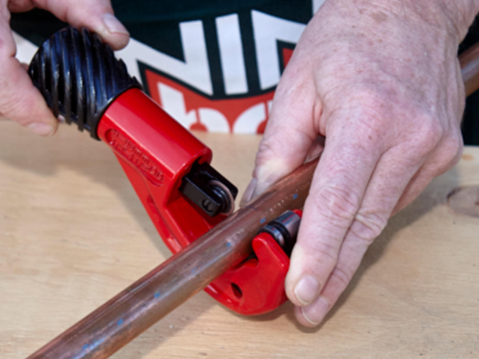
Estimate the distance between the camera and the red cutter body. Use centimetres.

40.6 cm

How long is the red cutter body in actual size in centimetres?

12.0 cm

